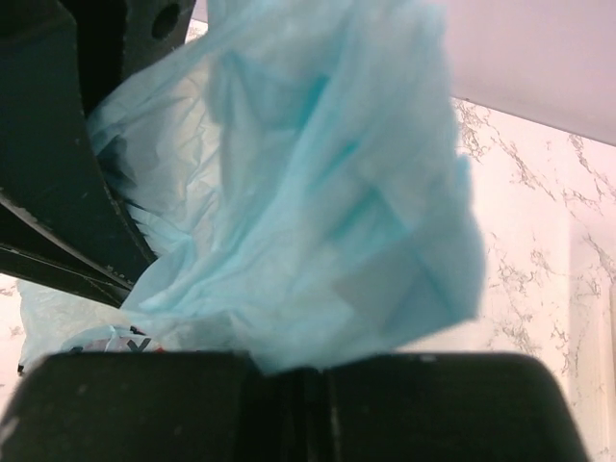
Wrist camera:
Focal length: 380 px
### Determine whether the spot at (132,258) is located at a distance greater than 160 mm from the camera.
no

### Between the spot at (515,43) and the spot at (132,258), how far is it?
Somewhere around 55.4 cm.

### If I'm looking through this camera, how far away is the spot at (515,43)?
Roughly 48.1 cm.

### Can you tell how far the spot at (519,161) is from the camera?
Roughly 50.0 cm.

